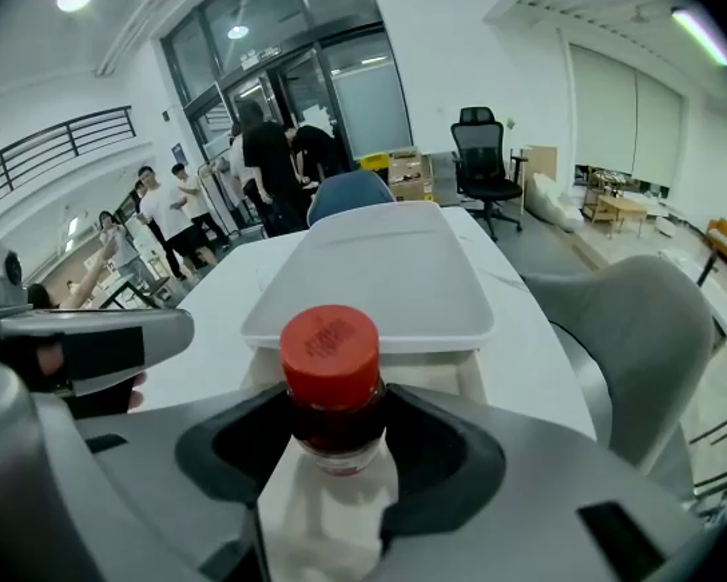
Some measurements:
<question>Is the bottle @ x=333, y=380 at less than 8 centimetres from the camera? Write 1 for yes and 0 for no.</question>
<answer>0</answer>
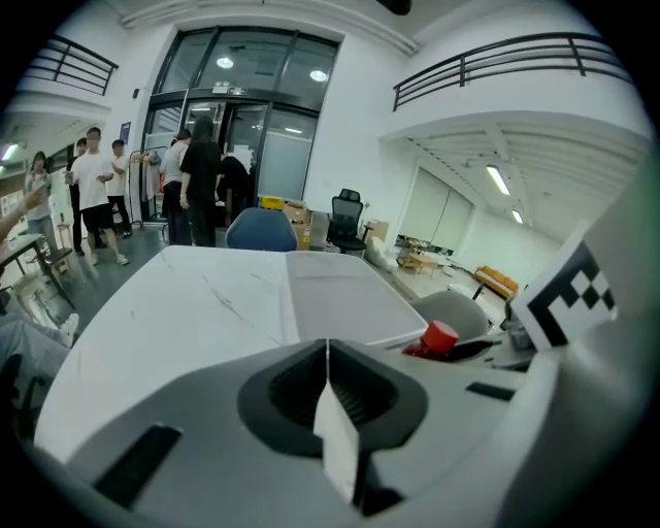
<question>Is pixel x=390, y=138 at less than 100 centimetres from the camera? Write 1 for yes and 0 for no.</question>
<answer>0</answer>
